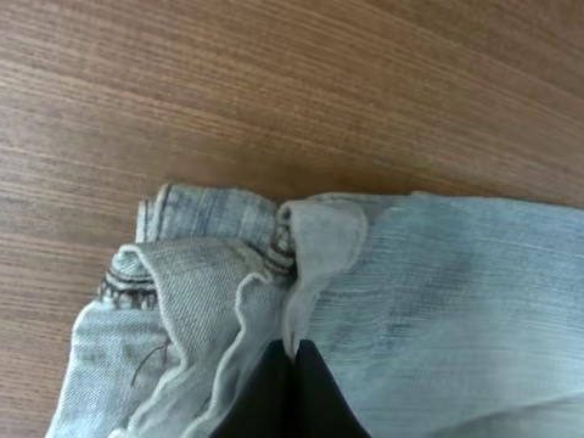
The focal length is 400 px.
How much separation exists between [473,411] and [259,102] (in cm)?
19.0

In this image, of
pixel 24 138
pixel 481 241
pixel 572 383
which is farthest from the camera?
pixel 572 383

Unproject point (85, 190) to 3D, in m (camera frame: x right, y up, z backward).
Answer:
(-0.088, 0.012, -0.168)

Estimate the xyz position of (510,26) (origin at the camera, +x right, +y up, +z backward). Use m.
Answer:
(0.120, 0.106, -0.214)

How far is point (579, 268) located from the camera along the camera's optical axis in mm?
217

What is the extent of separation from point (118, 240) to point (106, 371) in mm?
58

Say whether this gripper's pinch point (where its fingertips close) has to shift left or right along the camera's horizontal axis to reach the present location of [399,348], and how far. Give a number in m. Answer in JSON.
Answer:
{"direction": "right", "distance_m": 0.052}

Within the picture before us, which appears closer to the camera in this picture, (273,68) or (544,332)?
(273,68)

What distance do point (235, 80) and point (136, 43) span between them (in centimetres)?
4.4

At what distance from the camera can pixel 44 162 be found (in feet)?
0.536

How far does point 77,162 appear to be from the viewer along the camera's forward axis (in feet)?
0.546

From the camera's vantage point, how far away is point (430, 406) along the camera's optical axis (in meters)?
0.196

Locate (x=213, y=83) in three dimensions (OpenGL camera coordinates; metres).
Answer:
(-0.035, 0.061, -0.178)

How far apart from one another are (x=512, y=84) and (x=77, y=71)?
0.220m

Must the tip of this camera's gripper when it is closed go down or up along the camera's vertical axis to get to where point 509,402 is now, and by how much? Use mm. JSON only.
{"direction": "down", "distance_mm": 64}

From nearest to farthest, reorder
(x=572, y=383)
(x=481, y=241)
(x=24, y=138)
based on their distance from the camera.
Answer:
(x=24, y=138) → (x=481, y=241) → (x=572, y=383)

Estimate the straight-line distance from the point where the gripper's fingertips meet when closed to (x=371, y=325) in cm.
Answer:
9.8

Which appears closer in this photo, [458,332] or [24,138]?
[24,138]

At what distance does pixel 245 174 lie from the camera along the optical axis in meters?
0.185

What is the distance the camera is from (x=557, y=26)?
222 mm

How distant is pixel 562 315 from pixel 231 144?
0.202 m

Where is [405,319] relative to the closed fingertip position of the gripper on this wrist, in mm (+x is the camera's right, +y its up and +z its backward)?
(55, -15, -95)

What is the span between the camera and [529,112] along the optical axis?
0.222 metres

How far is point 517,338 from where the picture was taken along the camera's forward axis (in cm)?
20.8

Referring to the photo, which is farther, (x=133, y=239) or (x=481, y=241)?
(x=481, y=241)

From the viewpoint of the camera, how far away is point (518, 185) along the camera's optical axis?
0.224 meters
